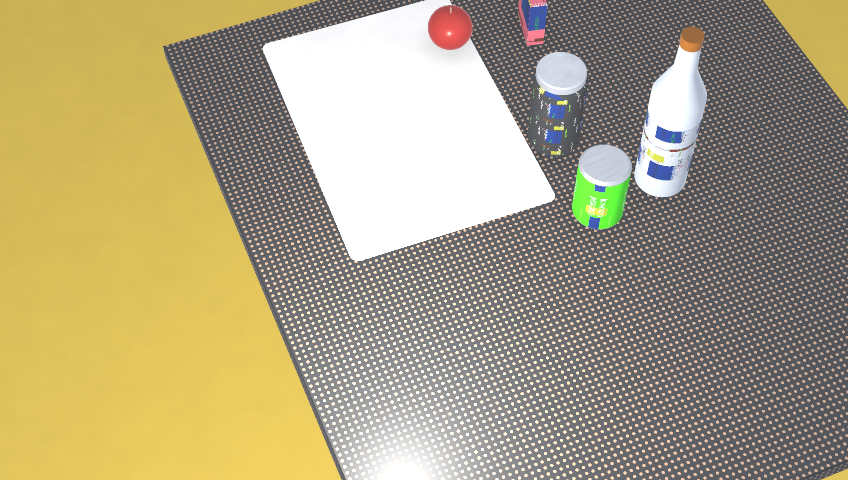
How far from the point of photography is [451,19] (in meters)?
2.136

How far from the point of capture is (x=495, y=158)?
206.0cm

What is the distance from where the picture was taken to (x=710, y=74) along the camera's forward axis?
7.078 ft

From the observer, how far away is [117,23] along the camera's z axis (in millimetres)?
3089

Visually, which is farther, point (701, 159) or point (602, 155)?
point (701, 159)

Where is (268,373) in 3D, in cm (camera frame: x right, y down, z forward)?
(-29.0, 24.9, 257.5)

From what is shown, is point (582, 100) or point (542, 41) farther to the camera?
point (542, 41)

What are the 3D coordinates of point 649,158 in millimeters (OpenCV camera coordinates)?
(321, -116, 1965)

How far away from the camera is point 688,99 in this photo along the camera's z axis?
1856mm

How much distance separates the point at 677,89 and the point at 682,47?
69 millimetres

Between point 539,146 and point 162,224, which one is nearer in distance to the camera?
point 539,146

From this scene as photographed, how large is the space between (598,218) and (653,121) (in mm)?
159

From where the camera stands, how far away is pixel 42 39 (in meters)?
3.061

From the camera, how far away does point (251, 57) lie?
217.6 centimetres

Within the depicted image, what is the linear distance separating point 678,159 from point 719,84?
10.04 inches

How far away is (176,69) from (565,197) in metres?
0.645

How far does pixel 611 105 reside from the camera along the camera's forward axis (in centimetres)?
212.0
